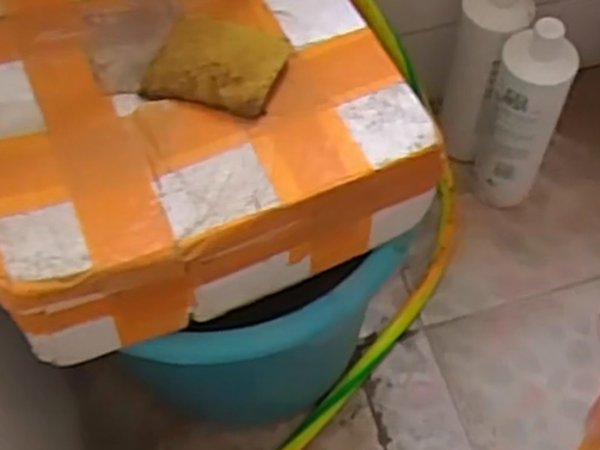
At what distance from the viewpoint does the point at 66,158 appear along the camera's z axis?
52.9cm

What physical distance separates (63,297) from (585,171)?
28.58 inches

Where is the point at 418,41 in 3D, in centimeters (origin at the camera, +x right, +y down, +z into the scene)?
(14.0, -21.6, 95.9)

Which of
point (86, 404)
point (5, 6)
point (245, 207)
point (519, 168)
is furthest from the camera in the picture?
point (519, 168)

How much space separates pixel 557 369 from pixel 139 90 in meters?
0.538

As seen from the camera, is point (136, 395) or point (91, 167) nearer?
point (91, 167)

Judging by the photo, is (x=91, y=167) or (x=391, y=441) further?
(x=391, y=441)

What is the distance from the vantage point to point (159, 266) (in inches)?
19.60

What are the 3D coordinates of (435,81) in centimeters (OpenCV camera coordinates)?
(16.6, -17.6, 100.2)

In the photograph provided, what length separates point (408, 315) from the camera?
2.970 feet

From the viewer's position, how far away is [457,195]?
3.282 feet

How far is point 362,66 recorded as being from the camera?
570 millimetres

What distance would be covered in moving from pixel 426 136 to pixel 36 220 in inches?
9.91

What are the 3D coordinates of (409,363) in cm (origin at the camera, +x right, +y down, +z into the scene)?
(11.8, 15.0, 88.6)

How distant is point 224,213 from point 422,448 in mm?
443

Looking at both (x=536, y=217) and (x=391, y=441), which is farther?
(x=536, y=217)

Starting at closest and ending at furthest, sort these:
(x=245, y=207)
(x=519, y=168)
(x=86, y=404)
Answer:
(x=245, y=207)
(x=86, y=404)
(x=519, y=168)

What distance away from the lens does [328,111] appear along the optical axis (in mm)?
557

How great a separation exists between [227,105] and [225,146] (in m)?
0.030

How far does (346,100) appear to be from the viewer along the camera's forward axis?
55.8 centimetres

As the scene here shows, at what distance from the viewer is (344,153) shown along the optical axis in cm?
53.4

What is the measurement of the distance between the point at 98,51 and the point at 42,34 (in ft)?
0.142

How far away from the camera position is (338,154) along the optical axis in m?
0.534
